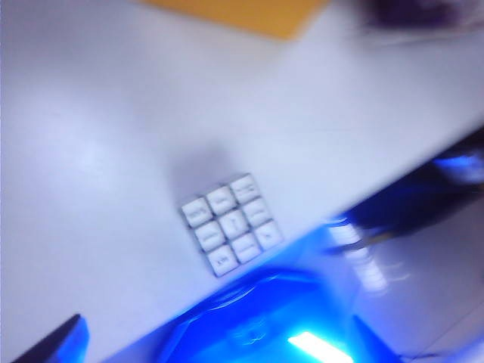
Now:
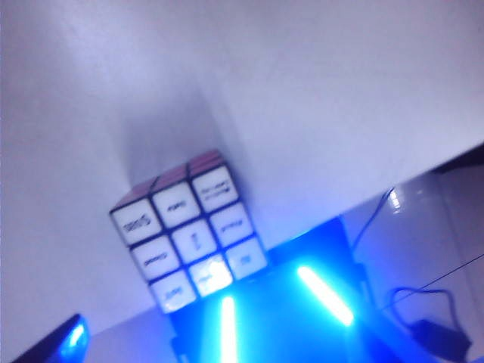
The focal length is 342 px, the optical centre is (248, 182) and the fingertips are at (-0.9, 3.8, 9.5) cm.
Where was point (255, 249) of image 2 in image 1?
[274, 229]
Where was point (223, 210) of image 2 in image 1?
[251, 202]
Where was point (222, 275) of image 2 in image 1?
[254, 248]
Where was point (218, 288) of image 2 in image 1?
[252, 257]
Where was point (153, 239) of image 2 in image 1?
[207, 223]
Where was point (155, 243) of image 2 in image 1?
[209, 226]
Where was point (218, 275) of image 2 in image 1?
[251, 248]
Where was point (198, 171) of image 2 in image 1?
[232, 179]
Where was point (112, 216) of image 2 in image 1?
[181, 209]
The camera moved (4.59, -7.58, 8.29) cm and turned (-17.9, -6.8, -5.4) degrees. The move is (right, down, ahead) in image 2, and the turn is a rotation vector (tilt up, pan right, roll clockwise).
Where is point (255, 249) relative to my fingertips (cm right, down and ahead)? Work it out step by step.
In image 1: (274, 229)
Lens distortion: small
With the camera's turn undone = (274, 229) rotated by (17.9, 6.8, 5.4) degrees = (316, 125)
Parallax in y = 125 - 249 = -124 px
Pixels from centre = 125 - 182 = -57 px
Depth = (focal length · move down - pixels from centre · move ahead) / parallax = (342 · (-7.58) - (-57) · 8.29) / (-124) = (-2592.36 - (-472.53)) / (-124) = -2119.83 / (-124) = 17.1 cm
Right of the camera = (x - centre x) · depth / focal length = (255 - 248) · 17.1 / 342 = 0.4 cm
Down from the camera = (y - centre y) · depth / focal length = (249 - 182) · 17.1 / 342 = 3.4 cm
From the fingertips = (right, down, depth) - fingertips = (0.4, 3.4, 17.1) - (-0.9, 3.8, 9.5) = (1.3, -0.4, 7.6) cm
Between the fingers? no
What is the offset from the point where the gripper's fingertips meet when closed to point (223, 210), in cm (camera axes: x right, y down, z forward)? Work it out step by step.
In image 1: (251, 202)
Lens distortion: small
With the camera's turn undone = (251, 202) rotated by (17.9, 6.8, 5.4) degrees = (296, 95)
Parallax in y = 95 - 210 = -115 px
Pixels from centre = 95 - 182 = -87 px
Depth = (focal length · move down - pixels from centre · move ahead) / parallax = (342 · (-7.58) - (-87) · 8.29) / (-115) = (-2592.36 - (-721.23)) / (-115) = -1871.13 / (-115) = 16.3 cm
Right of the camera = (x - centre x) · depth / focal length = (223 - 248) · 16.3 / 342 = -1.2 cm
Down from the camera = (y - centre y) · depth / focal length = (210 - 182) · 16.3 / 342 = 1.3 cm
From the fingertips = (right, down, depth) - fingertips = (-1.2, 1.3, 16.3) - (-0.9, 3.8, 9.5) = (-0.3, -2.5, 6.8) cm
Between the fingers? no
